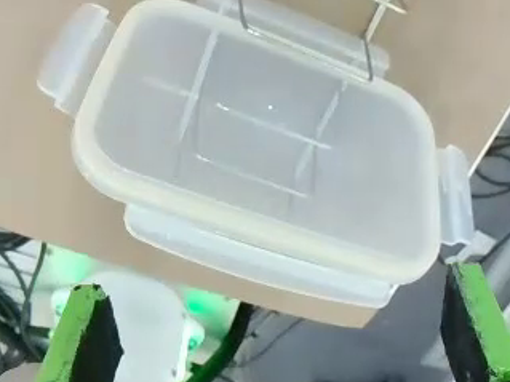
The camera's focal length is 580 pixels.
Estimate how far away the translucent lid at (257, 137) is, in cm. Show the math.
Real span: about 18.3 cm
Opposite edges: (92, 80), (438, 200)
Span in pixels = sqrt((438 - 92)^2 + (200 - 80)^2) = 366 px
Distance from the camera = focal length * real span / span in pixels = 580 * 18.3 / 366 = 29.0 cm
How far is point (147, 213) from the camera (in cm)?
22.7
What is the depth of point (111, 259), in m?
0.45
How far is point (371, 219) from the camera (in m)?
0.28
